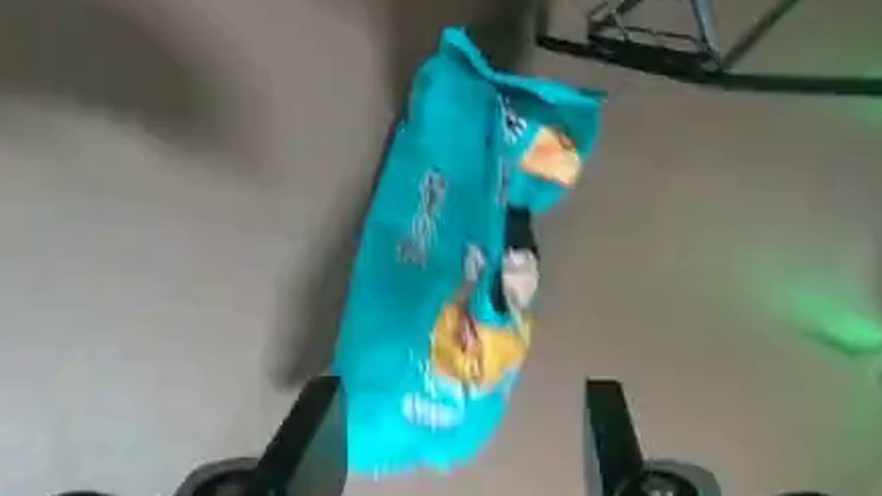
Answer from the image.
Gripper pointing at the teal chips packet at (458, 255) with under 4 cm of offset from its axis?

yes

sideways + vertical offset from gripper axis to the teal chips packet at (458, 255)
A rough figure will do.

left: 0.01 m, up: 0.02 m

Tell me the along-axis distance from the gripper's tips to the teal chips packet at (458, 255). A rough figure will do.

around 0.04 m

